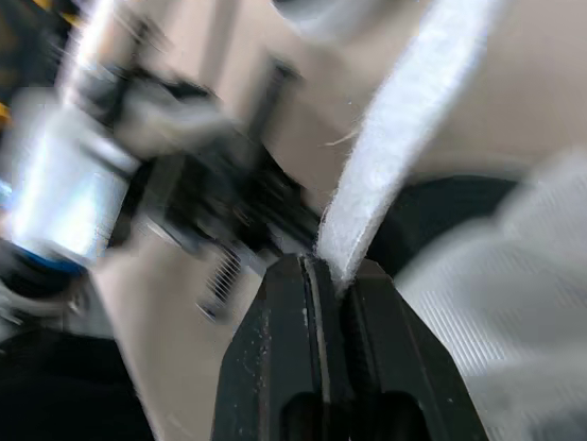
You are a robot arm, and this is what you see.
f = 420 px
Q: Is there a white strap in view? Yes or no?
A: yes
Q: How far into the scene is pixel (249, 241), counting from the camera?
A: Close to 0.173 metres.
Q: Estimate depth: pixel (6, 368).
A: Roughly 0.267 metres from the viewpoint.
